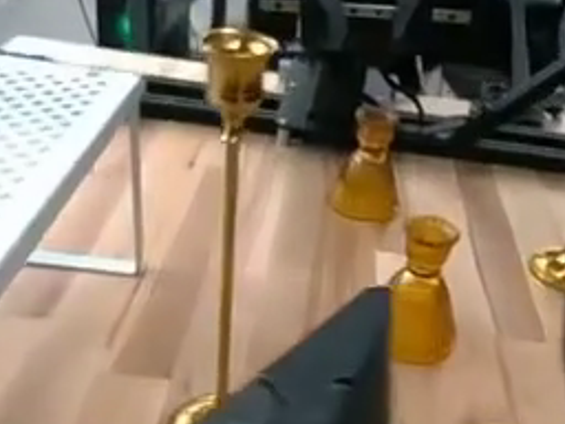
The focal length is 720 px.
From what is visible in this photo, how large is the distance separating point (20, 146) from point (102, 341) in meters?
0.17

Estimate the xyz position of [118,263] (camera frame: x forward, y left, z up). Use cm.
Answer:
(59.7, 12.5, -4.1)

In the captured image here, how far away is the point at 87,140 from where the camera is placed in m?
0.42

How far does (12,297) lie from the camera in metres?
0.56

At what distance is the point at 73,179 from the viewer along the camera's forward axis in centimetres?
39.8

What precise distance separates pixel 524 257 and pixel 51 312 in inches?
15.80

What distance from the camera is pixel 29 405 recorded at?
47.4 cm

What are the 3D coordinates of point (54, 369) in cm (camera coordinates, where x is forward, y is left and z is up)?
(50.0, 14.4, -10.3)

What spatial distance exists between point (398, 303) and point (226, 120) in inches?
9.37

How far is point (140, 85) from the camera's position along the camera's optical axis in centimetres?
50.3

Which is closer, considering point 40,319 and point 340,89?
point 40,319

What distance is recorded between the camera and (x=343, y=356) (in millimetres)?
81

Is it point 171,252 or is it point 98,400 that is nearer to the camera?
point 98,400

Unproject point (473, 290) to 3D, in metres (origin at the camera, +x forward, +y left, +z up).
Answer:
(0.598, -0.165, -0.068)

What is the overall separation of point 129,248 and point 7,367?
14.8cm

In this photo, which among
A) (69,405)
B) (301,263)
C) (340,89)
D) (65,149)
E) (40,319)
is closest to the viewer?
(65,149)

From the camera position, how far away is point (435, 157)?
81.7 centimetres

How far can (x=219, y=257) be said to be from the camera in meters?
0.62

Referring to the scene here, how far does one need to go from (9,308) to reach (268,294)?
0.594 ft

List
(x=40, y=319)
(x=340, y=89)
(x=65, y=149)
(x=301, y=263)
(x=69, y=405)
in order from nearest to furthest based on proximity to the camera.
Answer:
1. (x=65, y=149)
2. (x=69, y=405)
3. (x=40, y=319)
4. (x=301, y=263)
5. (x=340, y=89)

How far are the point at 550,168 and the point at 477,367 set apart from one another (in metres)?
0.38

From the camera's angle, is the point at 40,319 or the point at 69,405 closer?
the point at 69,405

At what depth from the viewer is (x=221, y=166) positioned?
0.75 metres
